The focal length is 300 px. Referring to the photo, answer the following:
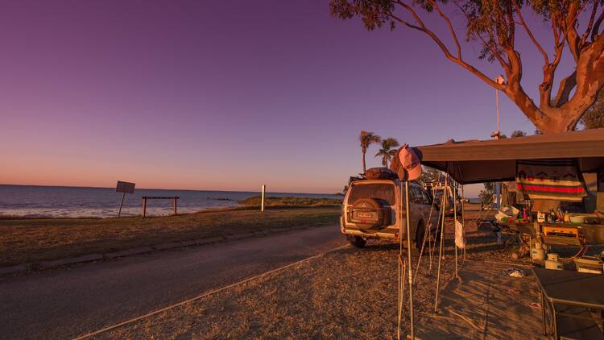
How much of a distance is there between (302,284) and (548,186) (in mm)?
5608

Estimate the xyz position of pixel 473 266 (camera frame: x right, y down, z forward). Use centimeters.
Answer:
(399, 225, 695)

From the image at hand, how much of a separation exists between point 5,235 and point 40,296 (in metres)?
7.00

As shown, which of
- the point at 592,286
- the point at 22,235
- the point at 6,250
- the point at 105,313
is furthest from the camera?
the point at 22,235

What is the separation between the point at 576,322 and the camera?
3393 millimetres

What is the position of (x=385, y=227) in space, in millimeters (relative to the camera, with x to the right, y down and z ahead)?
(2084, 1439, 7445)

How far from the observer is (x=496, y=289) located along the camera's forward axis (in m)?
5.21

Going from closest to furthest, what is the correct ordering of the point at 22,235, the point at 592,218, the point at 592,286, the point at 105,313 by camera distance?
the point at 592,286 < the point at 105,313 < the point at 592,218 < the point at 22,235

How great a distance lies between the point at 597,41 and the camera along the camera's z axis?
346 inches

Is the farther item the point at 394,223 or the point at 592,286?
the point at 394,223

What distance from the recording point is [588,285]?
11.2ft

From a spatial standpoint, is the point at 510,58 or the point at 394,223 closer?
the point at 394,223

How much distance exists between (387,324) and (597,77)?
9945 mm

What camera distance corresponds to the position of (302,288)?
5.38 m

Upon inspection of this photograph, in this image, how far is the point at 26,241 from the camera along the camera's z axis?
883 cm

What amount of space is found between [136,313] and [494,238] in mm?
12462

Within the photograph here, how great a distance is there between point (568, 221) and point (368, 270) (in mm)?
4575

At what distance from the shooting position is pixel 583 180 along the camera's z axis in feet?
20.0

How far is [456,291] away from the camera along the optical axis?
5.13m

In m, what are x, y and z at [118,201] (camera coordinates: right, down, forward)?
(-40.52, 7.04, 65.88)

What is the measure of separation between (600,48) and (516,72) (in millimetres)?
2164

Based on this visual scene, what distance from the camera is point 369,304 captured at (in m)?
4.63
